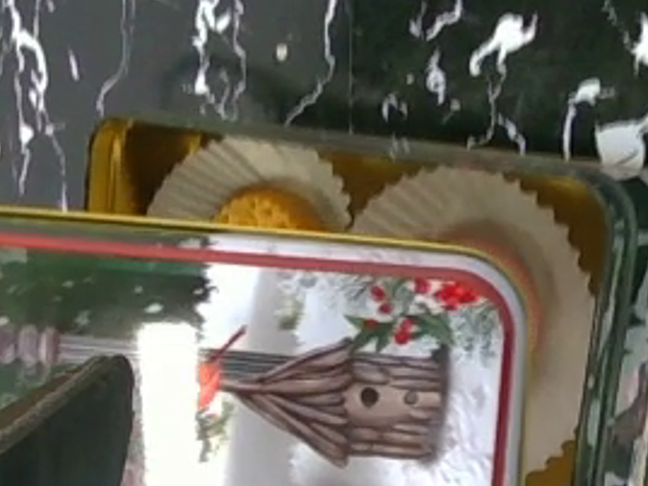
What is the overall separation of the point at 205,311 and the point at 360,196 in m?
0.104

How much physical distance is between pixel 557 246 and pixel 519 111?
2.10 inches

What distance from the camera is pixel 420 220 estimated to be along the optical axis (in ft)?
0.849

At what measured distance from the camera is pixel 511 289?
0.538 feet

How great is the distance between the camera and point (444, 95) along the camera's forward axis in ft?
0.933

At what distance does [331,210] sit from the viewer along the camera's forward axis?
28.1cm

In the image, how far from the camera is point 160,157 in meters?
0.305

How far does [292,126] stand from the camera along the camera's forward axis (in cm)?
31.7

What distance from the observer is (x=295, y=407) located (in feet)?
0.562

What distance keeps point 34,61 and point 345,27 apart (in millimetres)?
151

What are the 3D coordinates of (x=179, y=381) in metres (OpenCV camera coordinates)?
(-0.026, 0.026, 0.177)

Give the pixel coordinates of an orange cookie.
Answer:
(258,212)

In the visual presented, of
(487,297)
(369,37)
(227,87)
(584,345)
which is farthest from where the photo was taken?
(227,87)

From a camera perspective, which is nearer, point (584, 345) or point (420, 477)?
point (420, 477)

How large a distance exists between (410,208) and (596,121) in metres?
0.057

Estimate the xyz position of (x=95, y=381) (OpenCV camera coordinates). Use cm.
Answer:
(-3.2, 2.0, 13.7)

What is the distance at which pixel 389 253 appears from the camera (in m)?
0.171
